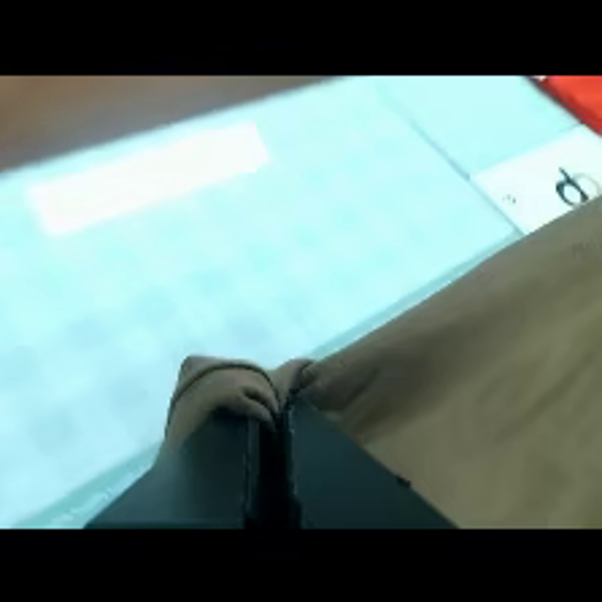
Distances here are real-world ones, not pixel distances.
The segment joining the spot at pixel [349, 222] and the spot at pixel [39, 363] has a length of 17.1 in.
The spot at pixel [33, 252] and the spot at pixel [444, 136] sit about 25.7 in from each other.
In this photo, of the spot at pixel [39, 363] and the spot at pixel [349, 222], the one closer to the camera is the spot at pixel [39, 363].
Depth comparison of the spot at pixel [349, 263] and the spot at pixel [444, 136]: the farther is the spot at pixel [444, 136].
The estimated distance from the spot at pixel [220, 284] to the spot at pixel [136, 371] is 6.0 in.
